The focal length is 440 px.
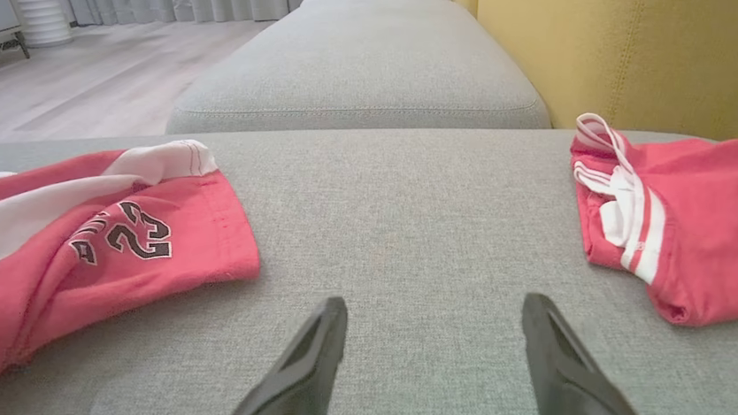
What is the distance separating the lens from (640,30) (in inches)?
19.53

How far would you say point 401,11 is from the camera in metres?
1.168

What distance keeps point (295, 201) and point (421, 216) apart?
81 mm

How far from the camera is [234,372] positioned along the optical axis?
0.577 feet

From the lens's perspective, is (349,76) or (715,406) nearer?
(715,406)

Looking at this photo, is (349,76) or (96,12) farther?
(96,12)

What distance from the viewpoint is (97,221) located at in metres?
0.219

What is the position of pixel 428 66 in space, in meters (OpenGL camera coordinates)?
(0.095, 0.217, -0.712)

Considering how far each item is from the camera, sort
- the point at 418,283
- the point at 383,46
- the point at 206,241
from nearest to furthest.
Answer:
the point at 418,283 < the point at 206,241 < the point at 383,46

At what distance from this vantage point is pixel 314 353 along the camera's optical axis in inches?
3.43

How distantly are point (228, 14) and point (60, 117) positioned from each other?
228.4 centimetres

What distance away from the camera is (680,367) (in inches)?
6.37

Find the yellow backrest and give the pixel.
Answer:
(657, 10)

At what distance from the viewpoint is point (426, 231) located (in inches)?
9.84

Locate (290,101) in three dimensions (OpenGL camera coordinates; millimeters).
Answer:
(-104, 142, -644)

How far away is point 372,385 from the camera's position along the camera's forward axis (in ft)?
0.544

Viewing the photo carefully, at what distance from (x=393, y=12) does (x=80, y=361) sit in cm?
110.7

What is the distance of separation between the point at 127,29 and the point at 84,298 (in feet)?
13.345
